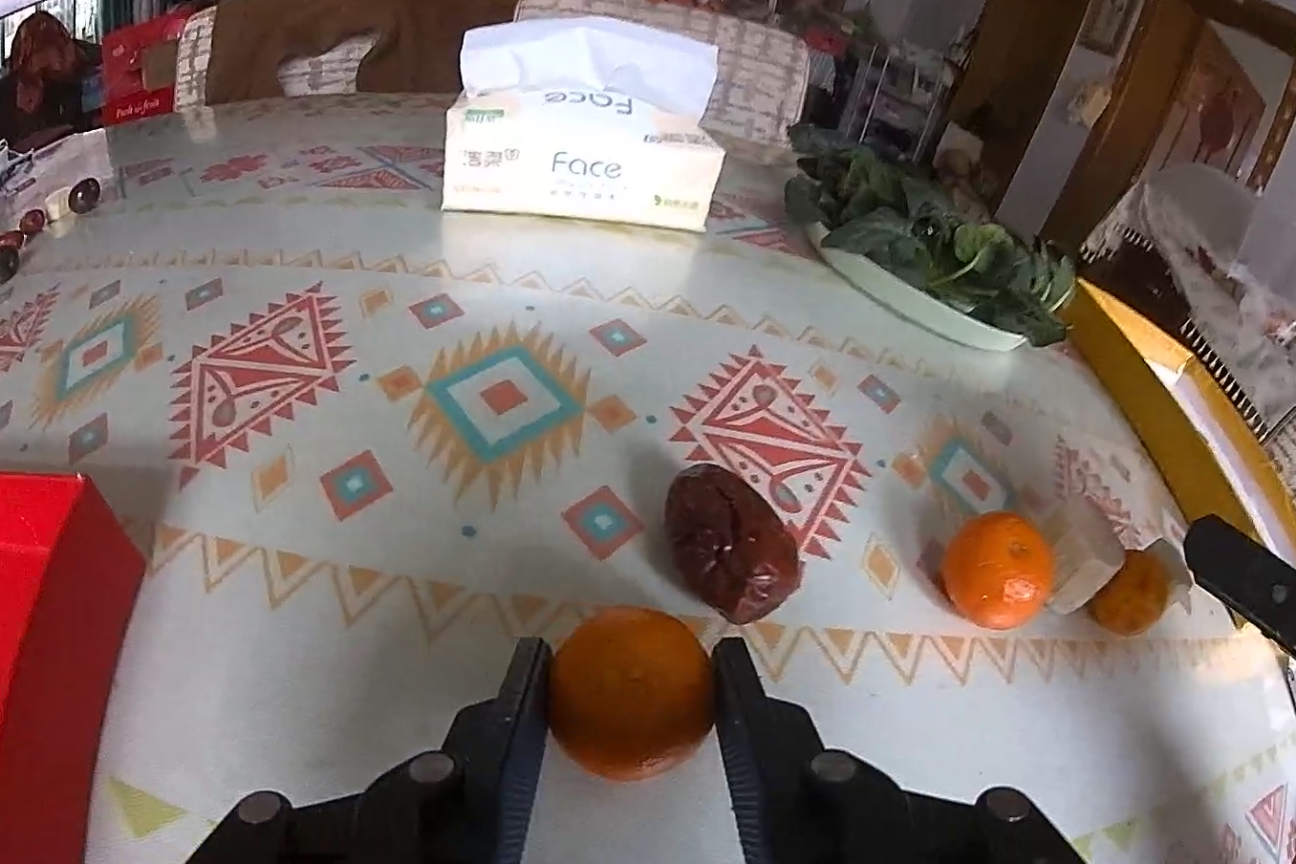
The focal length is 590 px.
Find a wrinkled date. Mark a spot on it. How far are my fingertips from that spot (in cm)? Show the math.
Where the fingertips would meet: at (632, 655), depth ≈ 13.1 cm
Wrinkled date: at (733, 550), depth ≈ 13.2 cm
Ahead = object depth − fingertip depth = 13.2 − 13.1 = 0.1 cm
Right of the fingertips ≈ 2.3 cm
Down from the fingertips ≈ -2.4 cm
Straight-line distance = √(ahead² + right² + down²) = √(0.1² + 2.3² + (-2.4)²) = 3.3 cm
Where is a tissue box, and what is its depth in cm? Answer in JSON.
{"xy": [548, 153], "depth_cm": 23.7}
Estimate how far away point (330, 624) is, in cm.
12.3
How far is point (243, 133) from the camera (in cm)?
32.7
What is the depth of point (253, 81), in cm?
49.9
